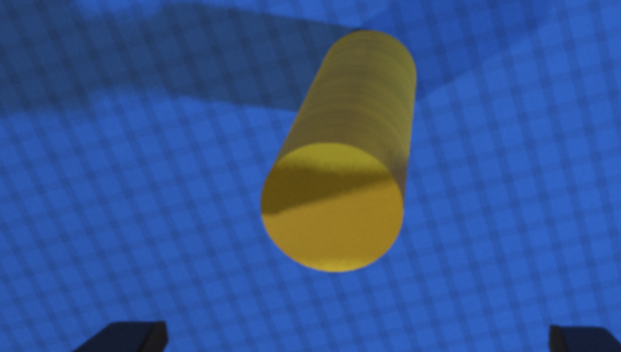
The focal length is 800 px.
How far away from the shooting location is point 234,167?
0.255 m

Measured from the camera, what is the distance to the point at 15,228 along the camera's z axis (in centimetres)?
27.7

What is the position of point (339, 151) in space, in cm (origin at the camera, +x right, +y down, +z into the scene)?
(0.6, -0.5, 15.2)

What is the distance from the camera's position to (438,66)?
0.231 m

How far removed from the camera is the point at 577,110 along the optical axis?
0.755 feet

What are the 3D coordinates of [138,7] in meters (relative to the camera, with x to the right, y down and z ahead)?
(-0.050, -0.050, 0.238)

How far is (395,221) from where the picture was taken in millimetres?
157

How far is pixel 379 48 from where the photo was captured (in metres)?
0.214

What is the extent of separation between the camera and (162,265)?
0.901 feet

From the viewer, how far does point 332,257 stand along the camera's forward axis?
16.2cm
